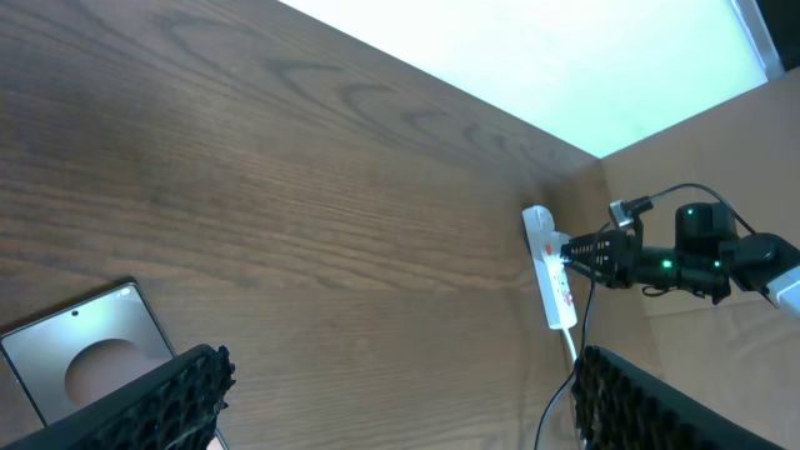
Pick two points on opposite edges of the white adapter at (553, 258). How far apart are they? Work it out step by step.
Physical size ~ 20.6 cm
Edges: (541, 206), (569, 326)
Apparent size = sqrt((569 - 541)**2 + (326 - 206)**2) = 123 px
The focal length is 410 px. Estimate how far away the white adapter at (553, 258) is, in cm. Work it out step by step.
Distance from the camera = focal length * physical size / apparent size = 410 * 20.6 / 123 = 68.7 cm
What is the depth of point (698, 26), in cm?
64.9
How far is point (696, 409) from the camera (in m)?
0.066
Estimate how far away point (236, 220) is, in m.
0.368
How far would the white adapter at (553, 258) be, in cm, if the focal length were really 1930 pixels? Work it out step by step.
Distance from the camera = focal length * physical size / apparent size = 1930 * 20.6 / 123 = 323.2 cm
